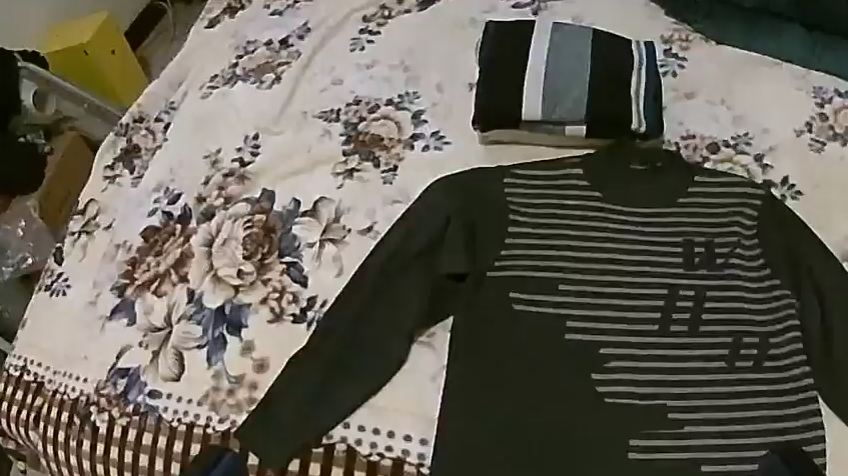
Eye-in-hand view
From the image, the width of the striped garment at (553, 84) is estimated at 10.9 in.
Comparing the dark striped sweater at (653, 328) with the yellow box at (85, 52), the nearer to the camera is the dark striped sweater.
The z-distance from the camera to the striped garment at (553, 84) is 34.7 in.
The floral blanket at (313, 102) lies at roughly 39.5 in from the camera.
